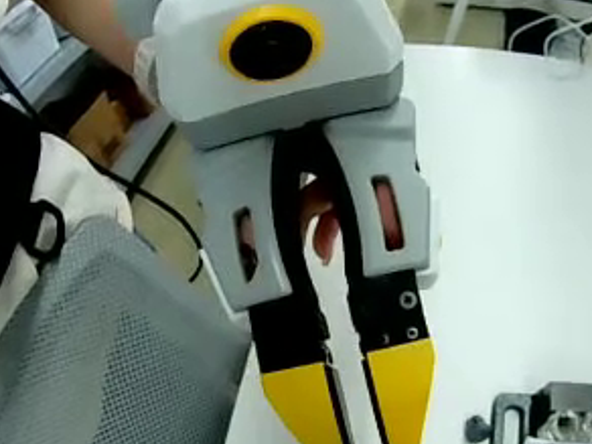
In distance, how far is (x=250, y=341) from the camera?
14.21 inches

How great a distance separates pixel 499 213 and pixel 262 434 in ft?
0.901

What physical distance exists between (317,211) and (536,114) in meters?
0.396

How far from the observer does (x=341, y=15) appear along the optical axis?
103 millimetres

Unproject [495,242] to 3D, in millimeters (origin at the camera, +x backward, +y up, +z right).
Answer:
(-338, -15, 169)

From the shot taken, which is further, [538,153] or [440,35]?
[440,35]

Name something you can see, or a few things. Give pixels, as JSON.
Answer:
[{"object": "grey mesh chair", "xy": [82, 434]}]

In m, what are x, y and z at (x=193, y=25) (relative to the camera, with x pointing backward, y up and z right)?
(-0.099, 0.050, -0.027)

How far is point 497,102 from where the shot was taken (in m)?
0.467

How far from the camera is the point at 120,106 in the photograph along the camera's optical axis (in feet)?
5.707

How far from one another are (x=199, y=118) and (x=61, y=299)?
0.183m

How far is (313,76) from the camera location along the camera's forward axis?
12.3 cm

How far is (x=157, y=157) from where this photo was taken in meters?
1.891

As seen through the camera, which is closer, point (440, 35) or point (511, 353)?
point (511, 353)

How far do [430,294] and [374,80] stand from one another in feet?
0.759

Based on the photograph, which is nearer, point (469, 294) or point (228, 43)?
point (228, 43)

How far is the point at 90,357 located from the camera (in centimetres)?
25.7

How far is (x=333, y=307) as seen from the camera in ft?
1.091
